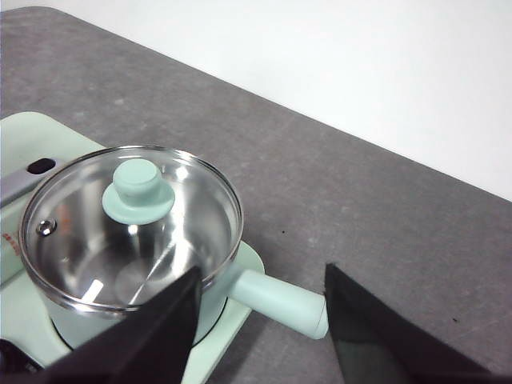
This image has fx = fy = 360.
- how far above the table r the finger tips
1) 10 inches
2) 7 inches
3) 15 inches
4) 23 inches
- 1
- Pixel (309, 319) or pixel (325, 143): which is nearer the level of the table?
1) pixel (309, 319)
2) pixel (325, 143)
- 2
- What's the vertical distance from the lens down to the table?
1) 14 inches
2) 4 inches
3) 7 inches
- 1
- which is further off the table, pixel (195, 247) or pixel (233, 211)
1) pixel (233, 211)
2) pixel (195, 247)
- 1
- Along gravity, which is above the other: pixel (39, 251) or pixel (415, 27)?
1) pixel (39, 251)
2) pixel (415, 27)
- 2
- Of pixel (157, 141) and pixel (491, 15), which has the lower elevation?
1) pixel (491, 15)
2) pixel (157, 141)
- 2
